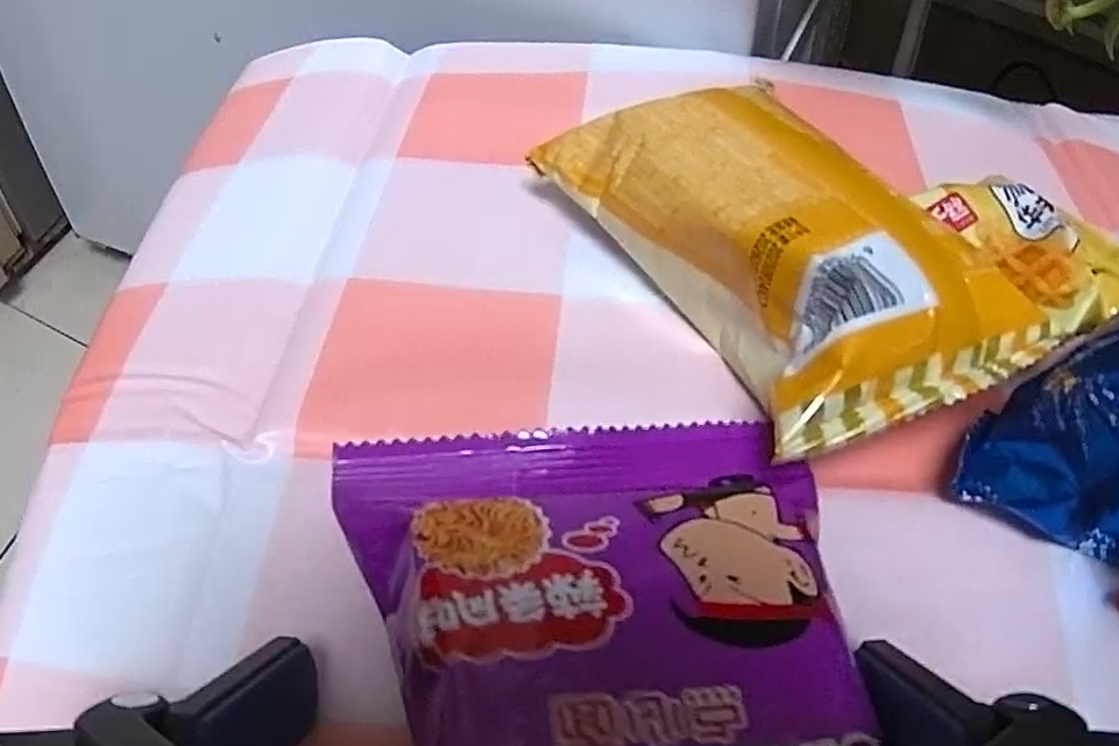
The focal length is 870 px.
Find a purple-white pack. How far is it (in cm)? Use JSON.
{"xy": [634, 689], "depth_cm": 12.0}
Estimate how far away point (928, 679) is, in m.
0.118
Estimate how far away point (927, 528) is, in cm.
17.2
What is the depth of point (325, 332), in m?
0.204
